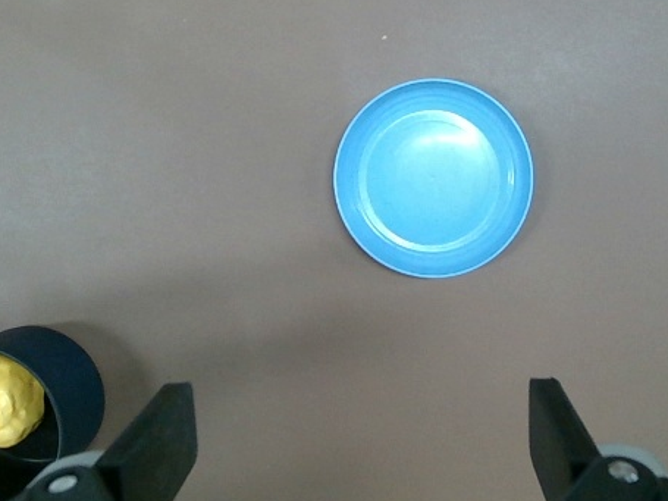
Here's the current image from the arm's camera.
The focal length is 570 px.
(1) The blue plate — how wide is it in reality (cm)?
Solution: I'd estimate 19.8 cm.
